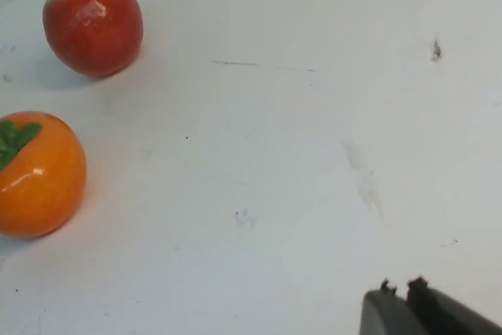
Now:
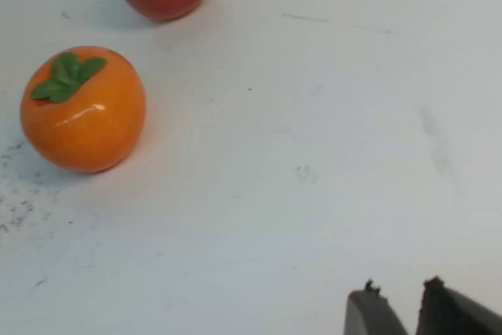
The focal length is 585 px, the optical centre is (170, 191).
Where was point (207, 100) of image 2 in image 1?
[145, 153]
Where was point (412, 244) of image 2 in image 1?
[348, 280]
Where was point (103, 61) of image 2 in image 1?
[39, 126]
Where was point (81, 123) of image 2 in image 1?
[20, 189]
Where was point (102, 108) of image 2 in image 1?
[40, 172]
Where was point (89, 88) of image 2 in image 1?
[26, 154]
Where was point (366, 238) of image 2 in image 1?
[304, 278]
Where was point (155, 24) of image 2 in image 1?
[93, 80]
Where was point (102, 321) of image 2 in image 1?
out of view
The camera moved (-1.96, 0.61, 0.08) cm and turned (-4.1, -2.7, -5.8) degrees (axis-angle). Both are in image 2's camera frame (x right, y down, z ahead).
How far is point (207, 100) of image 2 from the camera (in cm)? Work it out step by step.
Match in image 1: (145, 153)
Lens distortion: small
Corrected for the turn = (145, 153) rotated by (4.1, 2.7, 5.8) degrees = (179, 110)
Parallax in x = 179 - 207 = -28 px
Pixels from centre = 179 - 170 = 9 px
Depth = (focal length · move right - pixels from centre · move ahead) / parallax = (585 · (-1.96) - 9 · 0.08) / (-28) = (-1146.6 - 0.72) / (-28) = -1147.32 / (-28) = 41.0 cm
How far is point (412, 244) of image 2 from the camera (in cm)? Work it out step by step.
Match in image 1: (348, 280)
Lens distortion: small
Corrected for the turn = (348, 280) rotated by (4.1, 2.7, 5.8) degrees = (369, 258)
Parallax in x = 369 - 412 = -43 px
Pixels from centre = 369 - 170 = 199 px
Depth = (focal length · move right - pixels from centre · move ahead) / parallax = (585 · (-1.96) - 199 · 0.08) / (-43) = (-1146.6 - 15.92) / (-43) = -1162.52 / (-43) = 27.0 cm
